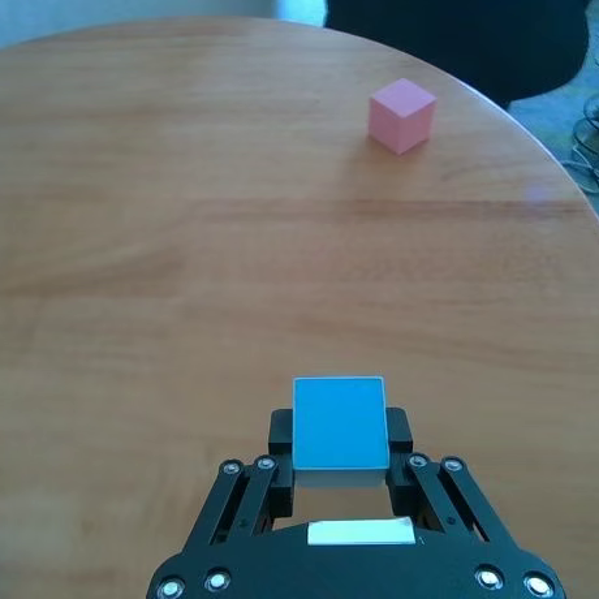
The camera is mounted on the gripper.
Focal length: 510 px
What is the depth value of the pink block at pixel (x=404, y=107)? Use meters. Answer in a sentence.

In this image, the depth of the pink block at pixel (x=404, y=107) is roughly 0.316m.

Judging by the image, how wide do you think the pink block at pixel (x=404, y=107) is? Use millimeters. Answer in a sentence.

Width-wise, the pink block at pixel (x=404, y=107) comes in at 46mm.

